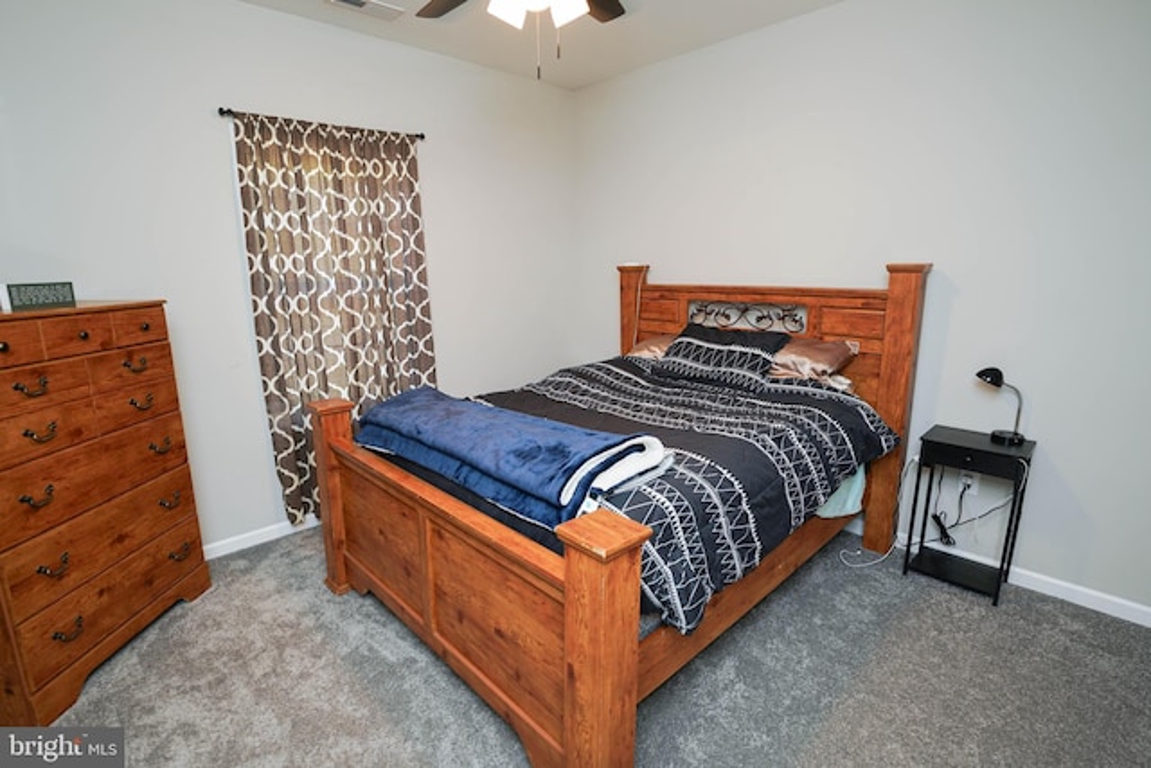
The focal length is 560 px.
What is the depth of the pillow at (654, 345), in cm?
338.9
